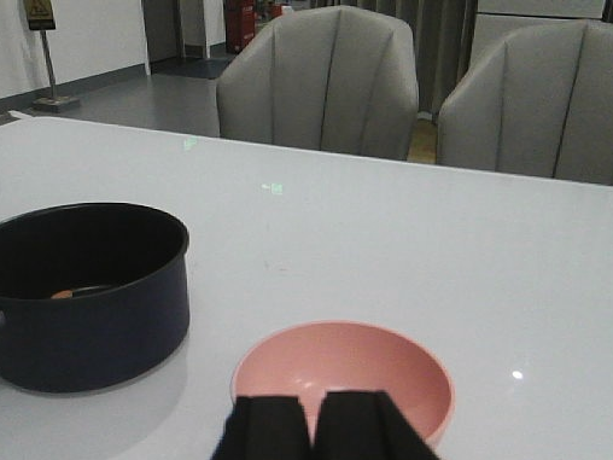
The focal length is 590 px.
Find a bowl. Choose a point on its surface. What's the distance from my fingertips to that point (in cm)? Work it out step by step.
Where the fingertips would meet: pixel (313, 439), depth ≈ 11.7 cm
Bowl: pixel (308, 361), depth ≈ 41.4 cm
Ahead = object depth − fingertip depth = 41.4 − 11.7 = 29.7 cm
Right of the fingertips ≈ 0.4 cm
Down from the fingertips ≈ 2.8 cm
Straight-line distance = √(ahead² + right² + down²) = √(29.7² + 0.4² + 2.8²) = 29.8 cm
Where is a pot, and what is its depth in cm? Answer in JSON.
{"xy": [75, 307], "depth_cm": 39.6}
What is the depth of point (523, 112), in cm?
121.8
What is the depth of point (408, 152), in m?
1.29
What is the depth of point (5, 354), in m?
0.42
